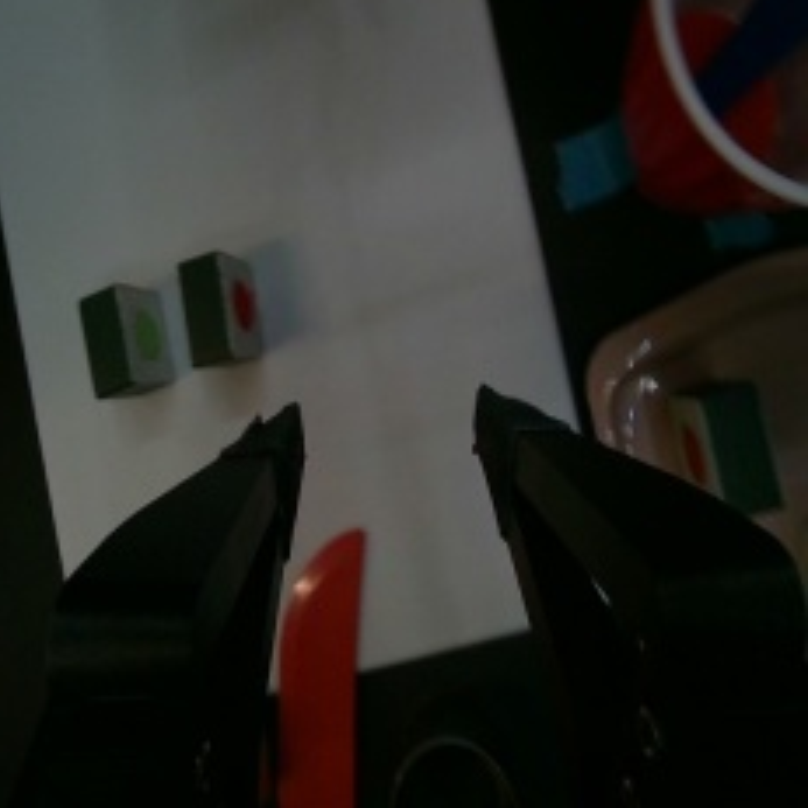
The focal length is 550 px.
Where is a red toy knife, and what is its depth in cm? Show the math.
Position in the image: (320, 666)
Edge pixels: (282, 666), (356, 669)
Apparent span = √((356 − 282)² + (669 − 666)²) = 74 px
True span ≈ 3.6 cm
Depth = focal length × true span ÷ apparent span = 550 × 3.6 ÷ 74 = 26.8 cm
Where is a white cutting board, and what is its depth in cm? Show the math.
Position in the image: (334, 89)
Edge pixels: (18, 317), (535, 226)
Apparent span = √((535 − 18)² + (317 − 226)²) = 525 px
True span ≈ 27.1 cm
Depth = focal length × true span ÷ apparent span = 550 × 27.1 ÷ 525 = 28.4 cm
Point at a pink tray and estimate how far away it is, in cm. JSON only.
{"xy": [631, 393], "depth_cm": 23.8}
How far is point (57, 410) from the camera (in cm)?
29.1
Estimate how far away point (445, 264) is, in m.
0.25
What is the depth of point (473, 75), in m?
0.25
